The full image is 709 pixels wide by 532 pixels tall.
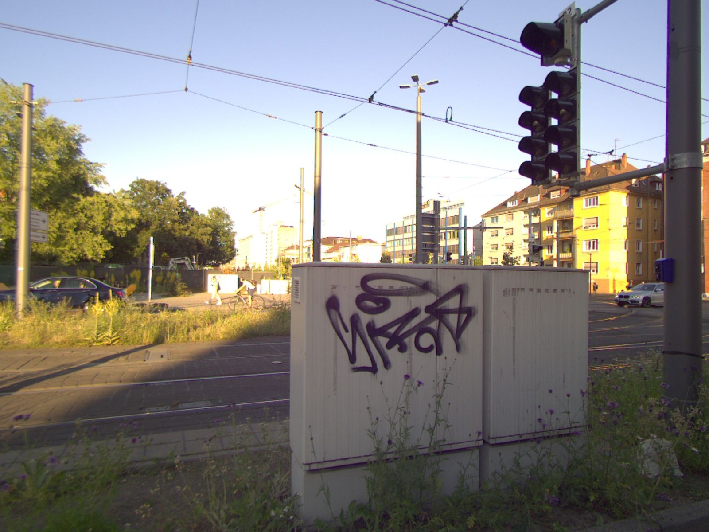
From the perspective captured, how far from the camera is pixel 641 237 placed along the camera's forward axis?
68369 mm

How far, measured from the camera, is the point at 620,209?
66089 millimetres

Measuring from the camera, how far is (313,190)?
1362 cm

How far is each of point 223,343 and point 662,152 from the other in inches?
324

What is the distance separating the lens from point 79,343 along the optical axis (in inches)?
350

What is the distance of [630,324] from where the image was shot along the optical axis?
13.9 m

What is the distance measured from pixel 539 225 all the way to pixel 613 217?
14906 mm

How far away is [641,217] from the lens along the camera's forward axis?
68.4 metres

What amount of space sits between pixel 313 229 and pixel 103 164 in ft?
172

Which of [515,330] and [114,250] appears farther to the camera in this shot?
[114,250]

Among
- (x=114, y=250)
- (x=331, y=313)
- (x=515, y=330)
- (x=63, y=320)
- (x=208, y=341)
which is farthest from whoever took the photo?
(x=114, y=250)

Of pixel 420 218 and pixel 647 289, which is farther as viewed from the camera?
pixel 420 218

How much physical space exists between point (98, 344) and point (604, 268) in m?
70.1

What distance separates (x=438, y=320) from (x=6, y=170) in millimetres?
57243

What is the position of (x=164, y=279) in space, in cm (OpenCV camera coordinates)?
(-1835, 121, 4211)

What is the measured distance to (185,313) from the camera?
1297cm

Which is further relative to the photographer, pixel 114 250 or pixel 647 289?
pixel 114 250

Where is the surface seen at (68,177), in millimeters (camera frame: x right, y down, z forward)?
(-33967, -10016, 51925)

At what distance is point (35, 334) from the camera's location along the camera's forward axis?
32.0 feet

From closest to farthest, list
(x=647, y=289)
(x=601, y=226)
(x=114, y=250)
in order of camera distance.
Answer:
(x=647, y=289) → (x=601, y=226) → (x=114, y=250)

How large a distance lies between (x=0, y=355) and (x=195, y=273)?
38.2 m

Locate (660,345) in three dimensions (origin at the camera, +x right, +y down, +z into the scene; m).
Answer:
(2.66, 0.66, 3.78)

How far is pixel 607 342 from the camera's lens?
402 inches
